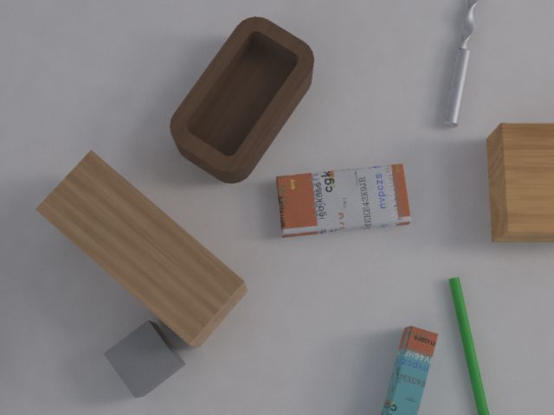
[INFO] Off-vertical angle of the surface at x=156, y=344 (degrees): 90 deg
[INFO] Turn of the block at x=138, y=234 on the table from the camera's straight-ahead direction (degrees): 50 deg
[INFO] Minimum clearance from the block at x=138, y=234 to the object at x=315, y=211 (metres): 0.03 m
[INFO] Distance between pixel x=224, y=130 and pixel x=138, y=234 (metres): 0.08 m
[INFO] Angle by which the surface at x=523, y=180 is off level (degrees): 0 deg
